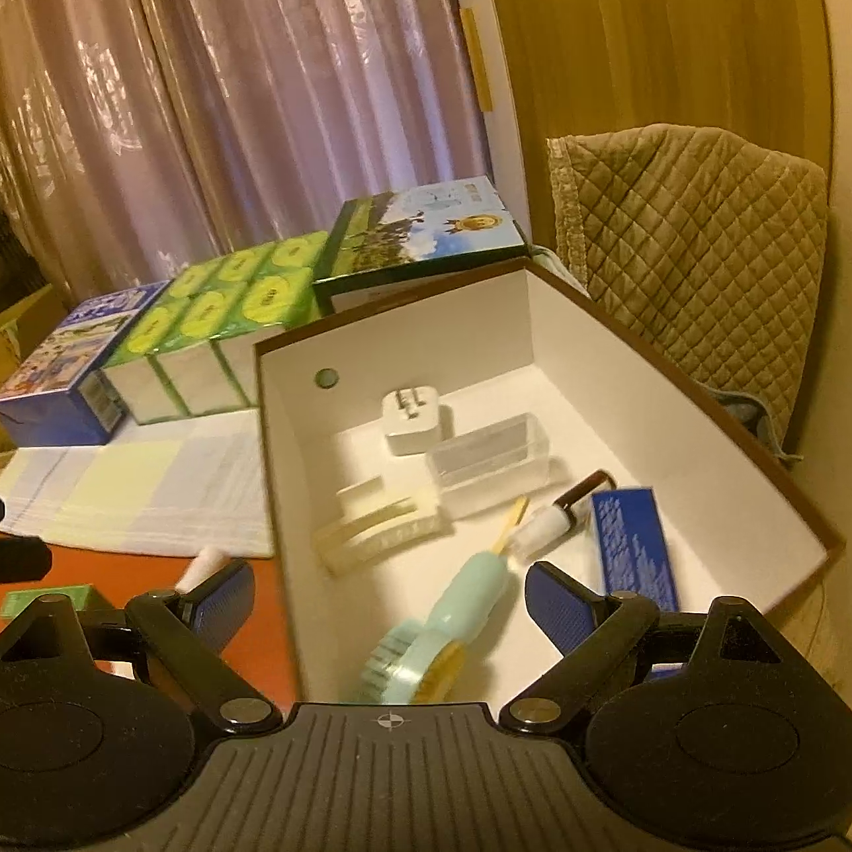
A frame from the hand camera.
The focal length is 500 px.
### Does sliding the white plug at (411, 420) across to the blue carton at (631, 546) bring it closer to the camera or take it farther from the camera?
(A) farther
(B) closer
B

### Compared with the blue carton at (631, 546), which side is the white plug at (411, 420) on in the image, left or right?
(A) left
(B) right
A

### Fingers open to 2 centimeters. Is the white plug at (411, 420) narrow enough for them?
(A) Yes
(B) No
B

